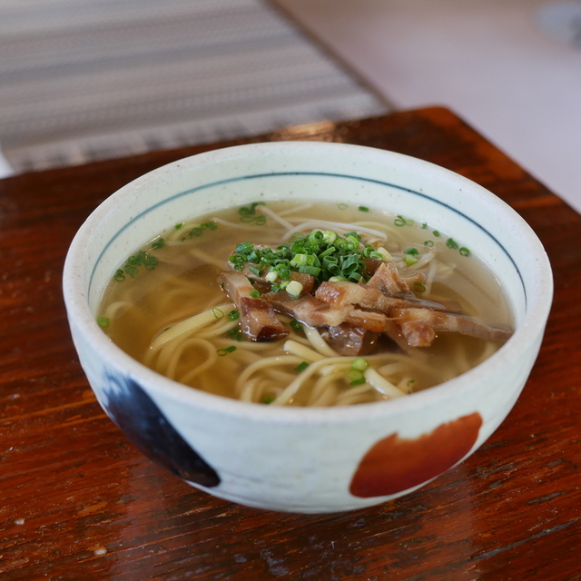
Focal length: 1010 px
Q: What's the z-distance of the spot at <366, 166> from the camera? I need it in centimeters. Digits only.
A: 44.9
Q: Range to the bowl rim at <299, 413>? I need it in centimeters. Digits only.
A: 30.8
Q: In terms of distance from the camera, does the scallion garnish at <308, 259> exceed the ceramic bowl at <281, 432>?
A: yes
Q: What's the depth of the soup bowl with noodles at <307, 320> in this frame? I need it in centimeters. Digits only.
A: 40.4
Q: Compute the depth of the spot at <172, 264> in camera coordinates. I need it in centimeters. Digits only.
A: 44.7
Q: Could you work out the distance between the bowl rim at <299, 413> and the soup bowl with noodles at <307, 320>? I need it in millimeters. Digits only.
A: 100
